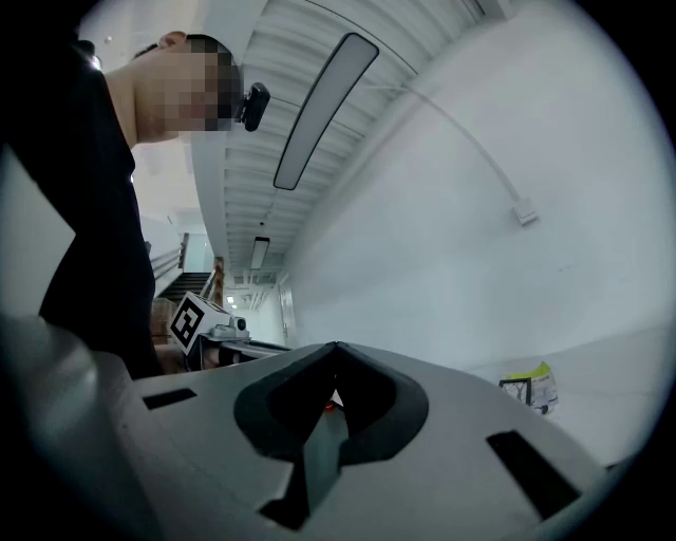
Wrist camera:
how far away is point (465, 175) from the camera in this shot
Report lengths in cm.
I'd estimate 60.9 centimetres.
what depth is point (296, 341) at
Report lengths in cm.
Depth: 290.7 centimetres.
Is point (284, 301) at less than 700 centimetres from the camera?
yes
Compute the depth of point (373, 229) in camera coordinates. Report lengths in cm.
Roughly 118.7 centimetres from the viewpoint.
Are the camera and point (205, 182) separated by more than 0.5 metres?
yes
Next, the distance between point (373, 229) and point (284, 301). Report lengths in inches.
Straight line: 118.1 inches.
